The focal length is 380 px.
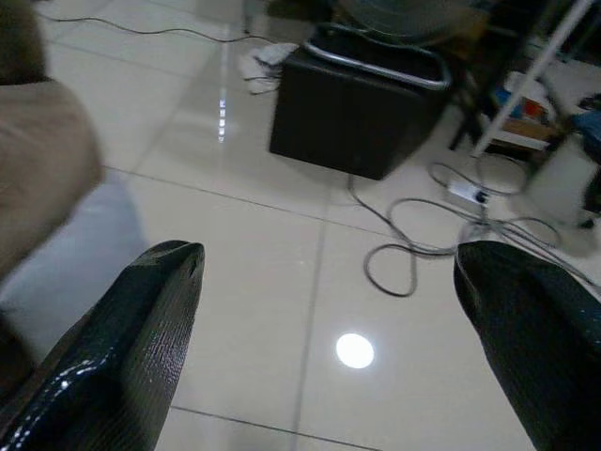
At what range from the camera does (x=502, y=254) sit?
0.285ft

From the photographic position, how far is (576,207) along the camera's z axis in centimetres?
115.7

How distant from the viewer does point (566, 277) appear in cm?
7.2

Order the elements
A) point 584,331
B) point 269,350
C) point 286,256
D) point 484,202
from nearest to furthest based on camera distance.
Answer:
1. point 584,331
2. point 269,350
3. point 286,256
4. point 484,202

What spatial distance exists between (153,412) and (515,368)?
0.235ft

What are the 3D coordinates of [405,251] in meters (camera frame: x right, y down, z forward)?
(0.286, 0.078, 1.041)

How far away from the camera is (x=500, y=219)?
1.20 meters

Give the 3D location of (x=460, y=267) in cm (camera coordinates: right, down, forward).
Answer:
(4.3, 1.2, 10.2)

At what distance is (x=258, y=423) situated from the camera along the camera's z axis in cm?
73.0

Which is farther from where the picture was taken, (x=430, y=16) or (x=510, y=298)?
(x=430, y=16)

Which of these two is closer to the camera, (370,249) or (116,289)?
(116,289)

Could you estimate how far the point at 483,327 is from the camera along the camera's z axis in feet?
0.30

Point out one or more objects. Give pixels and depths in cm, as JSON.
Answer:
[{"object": "pale pillow", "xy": [69, 263], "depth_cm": 46.3}]

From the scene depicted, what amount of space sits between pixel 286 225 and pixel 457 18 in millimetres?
647

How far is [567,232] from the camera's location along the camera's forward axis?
121.8cm

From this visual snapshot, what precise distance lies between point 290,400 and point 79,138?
2.020 ft

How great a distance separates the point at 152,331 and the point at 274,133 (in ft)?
3.63

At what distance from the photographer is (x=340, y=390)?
794 mm
